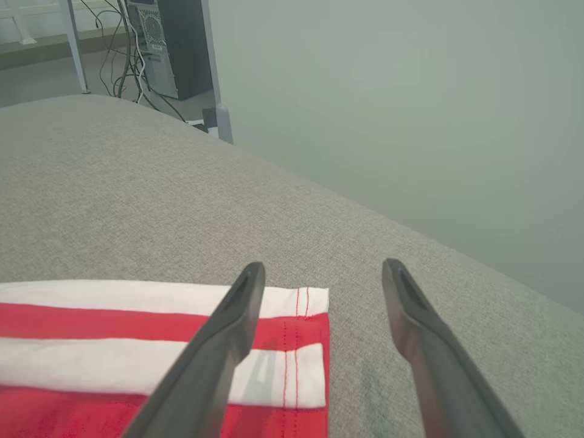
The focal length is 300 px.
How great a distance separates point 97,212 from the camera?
0.254 m

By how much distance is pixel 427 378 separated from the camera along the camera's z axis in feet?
0.210

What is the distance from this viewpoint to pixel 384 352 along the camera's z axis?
15.4 centimetres

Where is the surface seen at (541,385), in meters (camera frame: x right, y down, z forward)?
(0.134, 0.090, 0.140)

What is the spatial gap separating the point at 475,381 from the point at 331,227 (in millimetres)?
188

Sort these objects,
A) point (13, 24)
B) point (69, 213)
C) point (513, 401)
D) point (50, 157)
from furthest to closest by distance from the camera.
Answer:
point (13, 24), point (50, 157), point (69, 213), point (513, 401)

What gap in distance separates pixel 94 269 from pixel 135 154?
0.171 metres

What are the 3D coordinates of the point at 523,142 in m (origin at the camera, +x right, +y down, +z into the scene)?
(0.306, -0.103, 0.375)

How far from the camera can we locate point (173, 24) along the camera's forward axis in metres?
1.077

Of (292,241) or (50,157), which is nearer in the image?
(292,241)

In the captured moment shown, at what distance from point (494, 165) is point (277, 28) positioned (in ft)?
1.472

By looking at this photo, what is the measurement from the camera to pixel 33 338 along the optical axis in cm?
13.8

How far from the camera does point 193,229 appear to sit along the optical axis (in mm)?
237

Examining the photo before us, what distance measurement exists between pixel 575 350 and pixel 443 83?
37.6 cm

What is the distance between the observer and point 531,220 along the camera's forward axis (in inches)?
15.89

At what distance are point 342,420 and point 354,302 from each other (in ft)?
0.227

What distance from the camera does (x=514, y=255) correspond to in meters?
0.438

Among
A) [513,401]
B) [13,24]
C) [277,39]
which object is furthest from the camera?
[13,24]

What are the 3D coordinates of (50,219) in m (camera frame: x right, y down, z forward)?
(-0.187, 0.001, 0.246)

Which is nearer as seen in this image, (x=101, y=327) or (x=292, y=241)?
(x=101, y=327)

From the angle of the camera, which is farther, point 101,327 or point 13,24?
point 13,24

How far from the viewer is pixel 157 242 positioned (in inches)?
8.86

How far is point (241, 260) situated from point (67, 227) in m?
0.137
